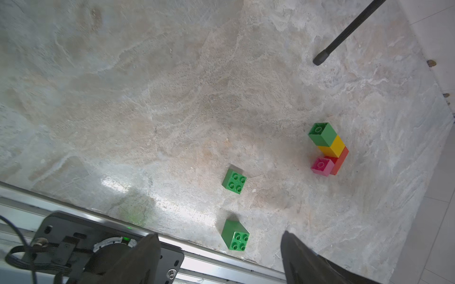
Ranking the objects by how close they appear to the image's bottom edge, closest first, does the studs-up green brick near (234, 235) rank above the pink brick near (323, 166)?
Yes

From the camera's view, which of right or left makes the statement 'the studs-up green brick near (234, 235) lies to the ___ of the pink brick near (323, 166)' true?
Left

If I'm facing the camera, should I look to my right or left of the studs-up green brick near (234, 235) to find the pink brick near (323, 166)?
Left

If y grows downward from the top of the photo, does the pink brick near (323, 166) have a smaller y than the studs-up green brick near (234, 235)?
Yes

